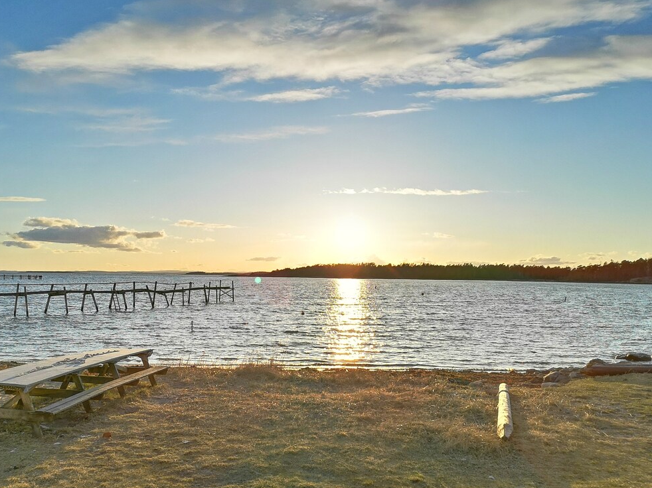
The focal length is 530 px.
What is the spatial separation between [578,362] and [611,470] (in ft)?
54.9

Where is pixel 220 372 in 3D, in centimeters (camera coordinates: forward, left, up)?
(1237, 250, -307)

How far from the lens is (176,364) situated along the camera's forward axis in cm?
1718

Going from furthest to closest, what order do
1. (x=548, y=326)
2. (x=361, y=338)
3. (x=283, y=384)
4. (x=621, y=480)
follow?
(x=548, y=326), (x=361, y=338), (x=283, y=384), (x=621, y=480)

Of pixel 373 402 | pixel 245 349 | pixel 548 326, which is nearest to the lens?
pixel 373 402

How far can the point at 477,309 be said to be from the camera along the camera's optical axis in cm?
6048

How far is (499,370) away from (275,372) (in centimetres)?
946

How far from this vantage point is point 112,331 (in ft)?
109

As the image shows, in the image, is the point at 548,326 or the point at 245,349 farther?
the point at 548,326

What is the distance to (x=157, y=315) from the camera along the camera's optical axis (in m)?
48.6

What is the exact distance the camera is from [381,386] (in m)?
11.7

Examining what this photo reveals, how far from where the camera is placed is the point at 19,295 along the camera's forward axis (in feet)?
132

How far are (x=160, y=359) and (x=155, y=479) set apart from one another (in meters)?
15.2

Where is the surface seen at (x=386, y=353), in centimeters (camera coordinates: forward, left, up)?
(2369, -268, -493)

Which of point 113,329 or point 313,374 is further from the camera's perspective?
point 113,329

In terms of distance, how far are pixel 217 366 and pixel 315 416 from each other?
809 cm

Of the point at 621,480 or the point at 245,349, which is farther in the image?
the point at 245,349

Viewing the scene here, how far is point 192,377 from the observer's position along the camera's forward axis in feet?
38.4

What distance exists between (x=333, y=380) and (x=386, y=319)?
33520 millimetres

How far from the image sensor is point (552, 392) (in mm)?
10696

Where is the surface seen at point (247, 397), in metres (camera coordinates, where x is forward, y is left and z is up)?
(9.87, 1.49, -2.92)

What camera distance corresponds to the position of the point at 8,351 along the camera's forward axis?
2234 centimetres

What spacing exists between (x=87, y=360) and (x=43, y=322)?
34.2 m
